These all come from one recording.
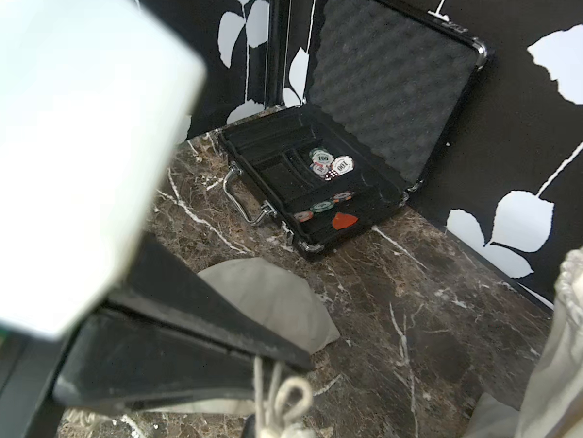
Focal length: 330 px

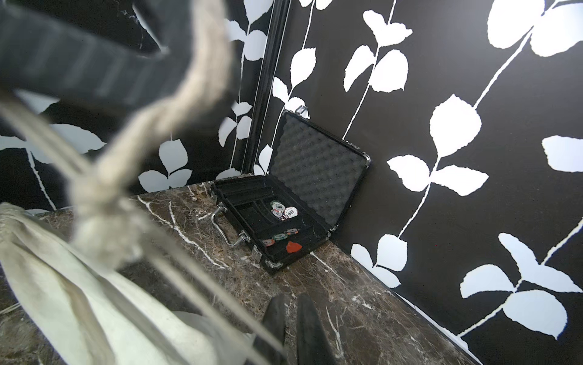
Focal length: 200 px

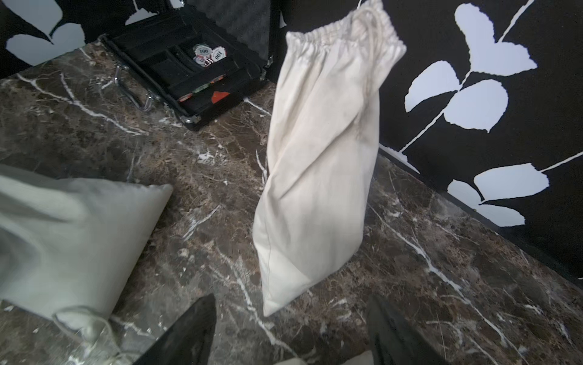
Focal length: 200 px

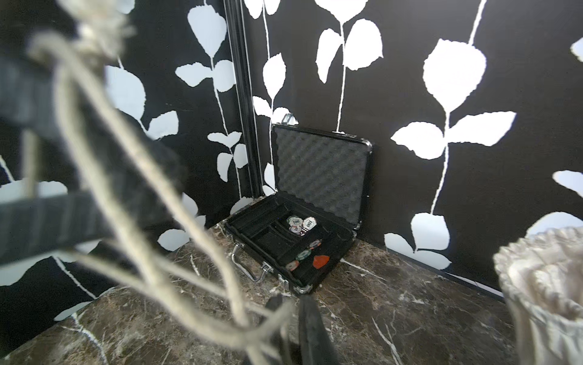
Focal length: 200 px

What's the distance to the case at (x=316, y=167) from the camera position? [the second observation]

Looks like 57.6 cm.

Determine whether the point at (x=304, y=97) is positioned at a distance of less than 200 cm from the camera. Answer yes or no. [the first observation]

Yes.

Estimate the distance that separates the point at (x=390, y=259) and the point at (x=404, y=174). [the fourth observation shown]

They're about 18.2 cm apart.

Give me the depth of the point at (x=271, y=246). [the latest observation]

Somewhere near 51.0 cm.

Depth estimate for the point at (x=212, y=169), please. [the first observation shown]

Close to 59.2 cm.

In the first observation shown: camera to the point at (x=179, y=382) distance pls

It's roughly 9.3 cm from the lens.

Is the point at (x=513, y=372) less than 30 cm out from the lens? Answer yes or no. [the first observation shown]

No.

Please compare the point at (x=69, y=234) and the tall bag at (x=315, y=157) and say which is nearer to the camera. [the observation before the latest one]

Closer: the tall bag at (x=315, y=157)

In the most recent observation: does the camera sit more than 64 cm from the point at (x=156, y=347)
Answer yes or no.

No.

